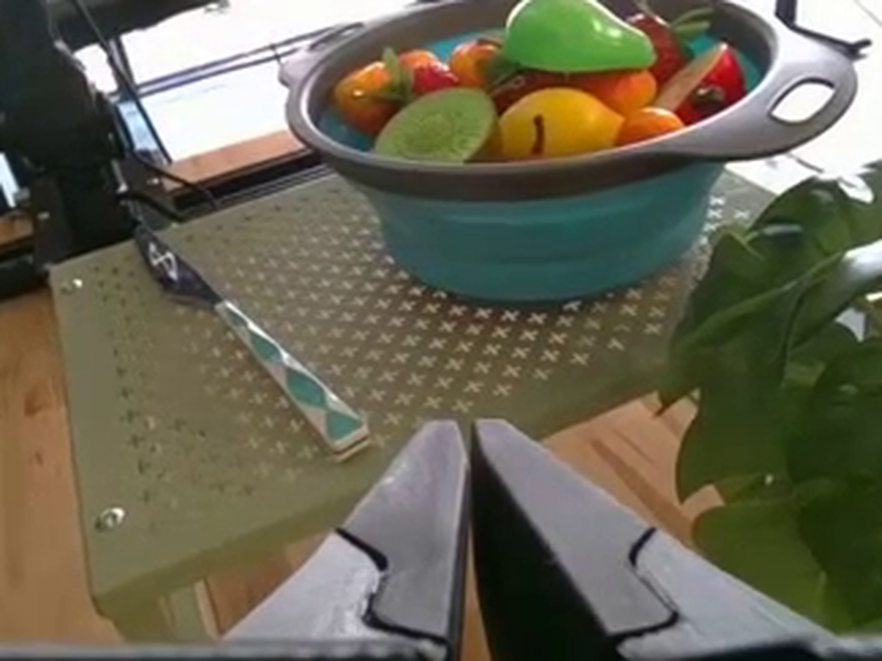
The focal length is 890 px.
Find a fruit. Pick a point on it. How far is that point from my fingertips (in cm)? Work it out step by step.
Where the fingertips would meet: pixel (479, 450), depth ≈ 10.9 cm
Fruit: pixel (553, 55), depth ≈ 35.2 cm
Forward = object depth − fingertip depth = 35.2 − 10.9 = 24.3 cm
Right of the fingertips ≈ 5.3 cm
Down from the fingertips ≈ -11.6 cm
Distance = √(forward² + right² + down²) = √(24.3² + 5.3² + (-11.6)²) = 27.4 cm
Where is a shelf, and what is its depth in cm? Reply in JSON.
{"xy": [189, 463], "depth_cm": 30.8}
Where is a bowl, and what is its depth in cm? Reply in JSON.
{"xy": [553, 218], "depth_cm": 30.0}
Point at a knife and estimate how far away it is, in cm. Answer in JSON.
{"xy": [270, 357], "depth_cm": 33.8}
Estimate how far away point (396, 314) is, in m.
0.367
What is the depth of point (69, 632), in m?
0.445
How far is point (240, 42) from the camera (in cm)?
358.4
